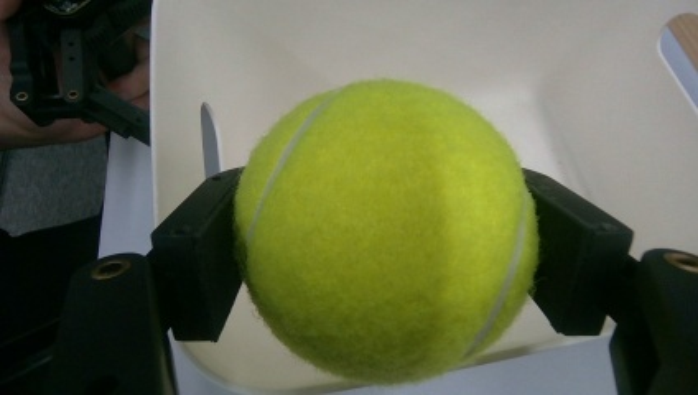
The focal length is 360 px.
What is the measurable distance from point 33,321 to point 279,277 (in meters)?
0.40

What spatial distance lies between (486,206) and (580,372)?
0.23 m

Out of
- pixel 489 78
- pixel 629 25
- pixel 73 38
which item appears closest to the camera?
pixel 73 38

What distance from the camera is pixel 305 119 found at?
76 millimetres

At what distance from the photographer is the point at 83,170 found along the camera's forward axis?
40.77 inches

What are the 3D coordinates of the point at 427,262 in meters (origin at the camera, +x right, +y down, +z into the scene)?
(0.014, 0.012, 0.064)

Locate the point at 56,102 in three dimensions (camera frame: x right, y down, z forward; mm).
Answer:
(-153, -50, 186)

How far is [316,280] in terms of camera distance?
6.6 centimetres

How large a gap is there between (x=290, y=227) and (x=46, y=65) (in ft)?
0.69

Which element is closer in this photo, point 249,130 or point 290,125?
point 290,125

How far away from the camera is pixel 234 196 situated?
0.287 ft

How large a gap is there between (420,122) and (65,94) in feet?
0.65

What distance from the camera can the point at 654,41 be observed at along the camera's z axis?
0.676 feet

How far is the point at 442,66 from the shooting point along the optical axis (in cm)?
26.1

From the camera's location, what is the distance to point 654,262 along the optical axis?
0.07 metres

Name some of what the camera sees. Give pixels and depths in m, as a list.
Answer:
- white plastic bin (575, 50): 0.247 m
- yellow-green tennis ball (384, 227): 0.064 m

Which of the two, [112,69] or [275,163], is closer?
[275,163]

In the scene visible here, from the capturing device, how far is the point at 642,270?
6.6cm
